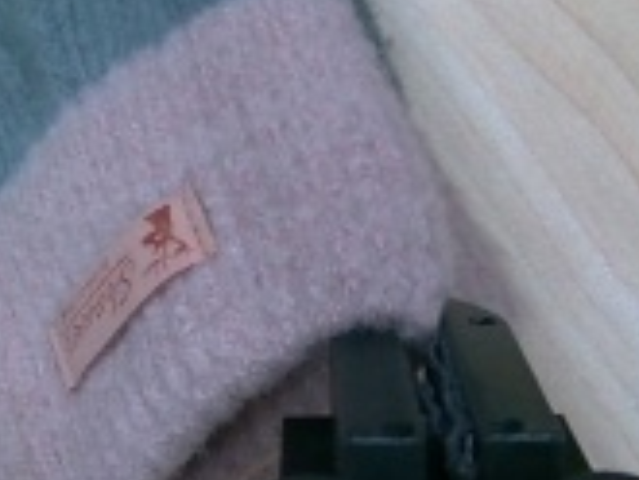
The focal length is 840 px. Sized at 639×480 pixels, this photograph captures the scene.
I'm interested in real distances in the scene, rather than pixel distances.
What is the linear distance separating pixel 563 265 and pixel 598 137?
30 mm

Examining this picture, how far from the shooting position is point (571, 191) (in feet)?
0.595

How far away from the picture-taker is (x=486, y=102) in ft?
0.612

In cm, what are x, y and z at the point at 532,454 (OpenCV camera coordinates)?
(2.0, 2.0, 7.5)

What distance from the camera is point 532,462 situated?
0.247 ft

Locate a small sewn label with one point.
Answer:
(137, 280)

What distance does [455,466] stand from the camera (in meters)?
0.082

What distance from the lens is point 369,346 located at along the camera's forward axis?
9.6 cm

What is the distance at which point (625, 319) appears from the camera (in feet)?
0.572

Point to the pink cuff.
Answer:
(183, 354)

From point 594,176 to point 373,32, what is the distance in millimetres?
58

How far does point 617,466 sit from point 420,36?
3.99 inches

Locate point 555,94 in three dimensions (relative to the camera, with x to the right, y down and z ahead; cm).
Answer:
(5.2, -3.2, 18.8)

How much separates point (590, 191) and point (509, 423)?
11.5 cm

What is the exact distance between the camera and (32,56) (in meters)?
0.172

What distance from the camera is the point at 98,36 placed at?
17.0 centimetres
